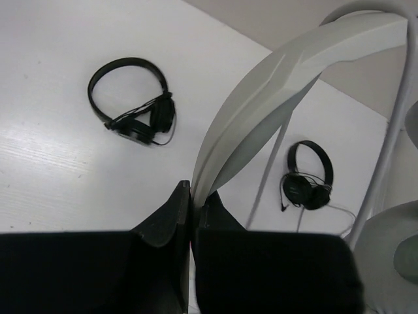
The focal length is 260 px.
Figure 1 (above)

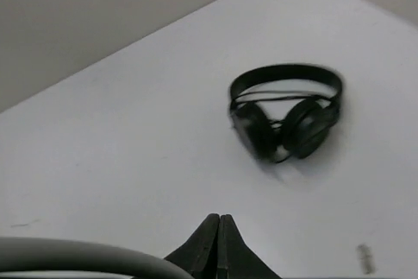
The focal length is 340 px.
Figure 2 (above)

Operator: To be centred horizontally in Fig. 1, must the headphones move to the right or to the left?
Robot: right
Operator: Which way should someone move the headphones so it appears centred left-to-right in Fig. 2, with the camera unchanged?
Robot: left
